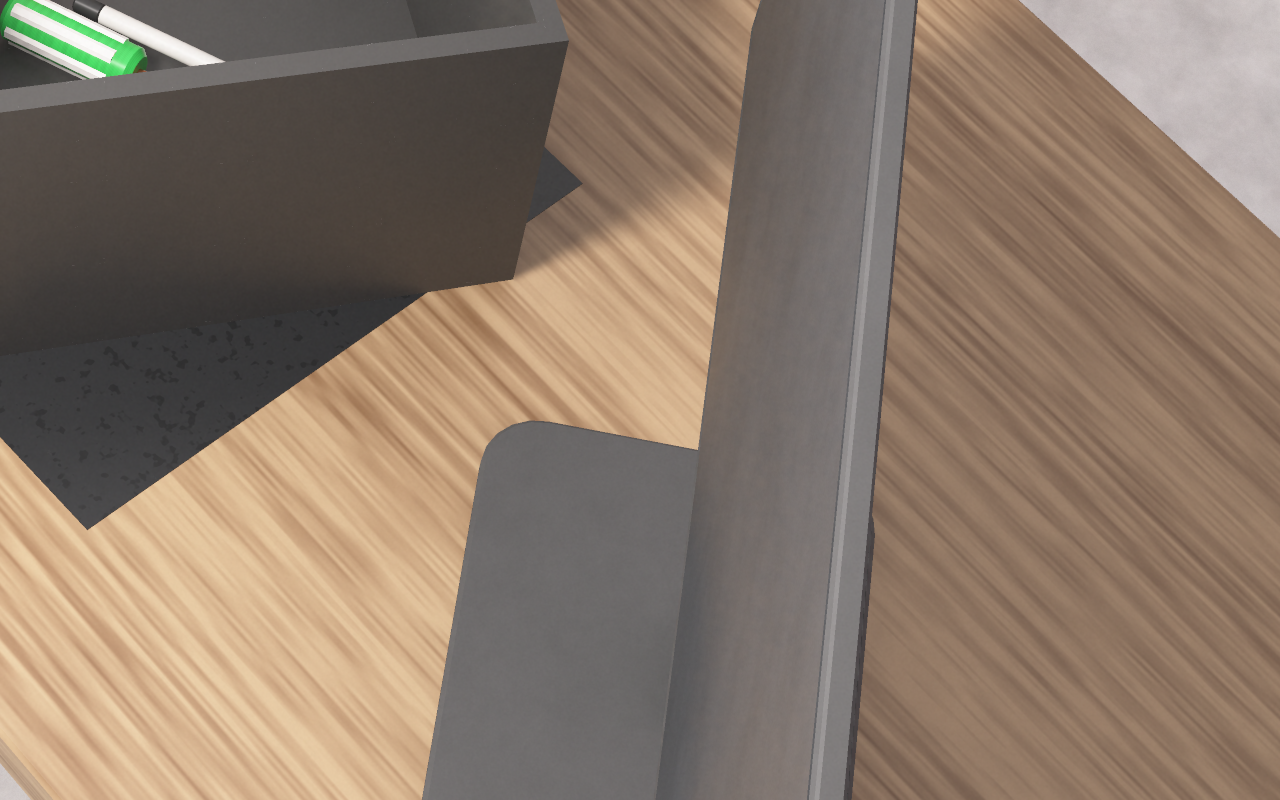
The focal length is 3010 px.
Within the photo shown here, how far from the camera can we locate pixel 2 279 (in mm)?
1214

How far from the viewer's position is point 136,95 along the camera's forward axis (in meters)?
1.134

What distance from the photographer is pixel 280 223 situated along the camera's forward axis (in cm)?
123.6

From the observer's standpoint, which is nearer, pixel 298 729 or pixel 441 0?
pixel 298 729

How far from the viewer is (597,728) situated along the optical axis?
1207mm

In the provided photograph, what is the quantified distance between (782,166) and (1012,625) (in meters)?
0.288

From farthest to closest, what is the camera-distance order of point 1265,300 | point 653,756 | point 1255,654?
point 1265,300 > point 1255,654 > point 653,756

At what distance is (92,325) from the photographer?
1262mm

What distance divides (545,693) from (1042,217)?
352mm

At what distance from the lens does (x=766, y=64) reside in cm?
120.5

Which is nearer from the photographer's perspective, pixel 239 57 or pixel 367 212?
pixel 367 212

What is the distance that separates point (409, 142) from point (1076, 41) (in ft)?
4.404

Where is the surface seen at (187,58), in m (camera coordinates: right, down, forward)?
(-0.202, -0.153, 1.346)

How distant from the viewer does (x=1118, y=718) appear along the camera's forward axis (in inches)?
49.63

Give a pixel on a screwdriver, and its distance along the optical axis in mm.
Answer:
(69, 40), 1320 mm

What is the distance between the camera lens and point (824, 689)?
0.757 m

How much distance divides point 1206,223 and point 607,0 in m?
0.299

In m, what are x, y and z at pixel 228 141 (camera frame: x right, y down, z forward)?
(-0.161, -0.101, 1.176)
